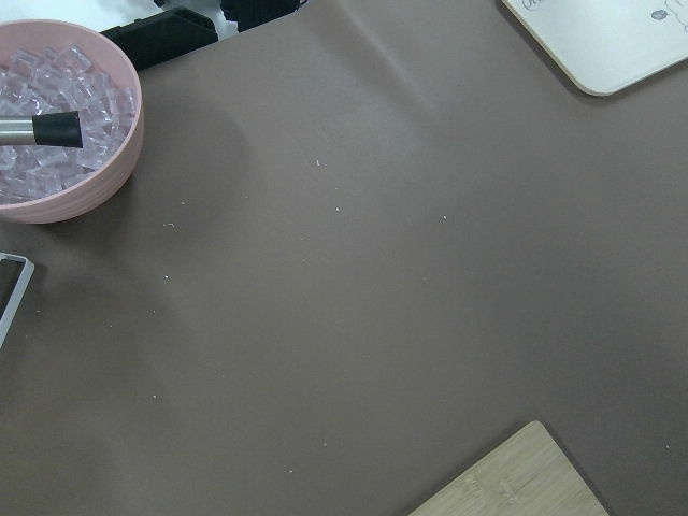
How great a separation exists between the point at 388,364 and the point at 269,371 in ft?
0.356

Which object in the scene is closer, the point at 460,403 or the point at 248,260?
the point at 460,403

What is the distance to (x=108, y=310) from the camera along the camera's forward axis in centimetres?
45.5

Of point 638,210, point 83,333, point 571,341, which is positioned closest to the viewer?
point 83,333

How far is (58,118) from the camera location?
0.425 m

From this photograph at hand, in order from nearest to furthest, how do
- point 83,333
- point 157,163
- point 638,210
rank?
point 83,333, point 157,163, point 638,210

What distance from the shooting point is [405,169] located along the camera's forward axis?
1.785 ft

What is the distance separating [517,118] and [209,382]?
44.7cm

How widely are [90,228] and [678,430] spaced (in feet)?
1.927

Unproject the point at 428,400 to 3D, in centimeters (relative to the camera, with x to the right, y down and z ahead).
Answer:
(7.6, 12.6, 45.1)

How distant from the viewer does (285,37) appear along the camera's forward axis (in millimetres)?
600

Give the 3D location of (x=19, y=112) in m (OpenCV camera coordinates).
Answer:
(-0.297, -0.136, 0.455)

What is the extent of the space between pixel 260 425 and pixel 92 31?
0.390m

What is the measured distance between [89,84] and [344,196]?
0.267 meters

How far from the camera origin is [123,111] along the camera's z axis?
47.0cm

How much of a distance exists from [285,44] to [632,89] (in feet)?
1.420

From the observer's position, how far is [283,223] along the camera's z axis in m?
0.505

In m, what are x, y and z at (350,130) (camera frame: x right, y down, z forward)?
(0.007, -0.145, 0.557)

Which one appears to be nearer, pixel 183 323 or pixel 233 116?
pixel 183 323

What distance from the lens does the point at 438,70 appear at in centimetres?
60.3

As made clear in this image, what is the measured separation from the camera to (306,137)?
1.798 feet

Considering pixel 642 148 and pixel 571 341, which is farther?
pixel 642 148

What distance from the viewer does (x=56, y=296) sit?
455mm
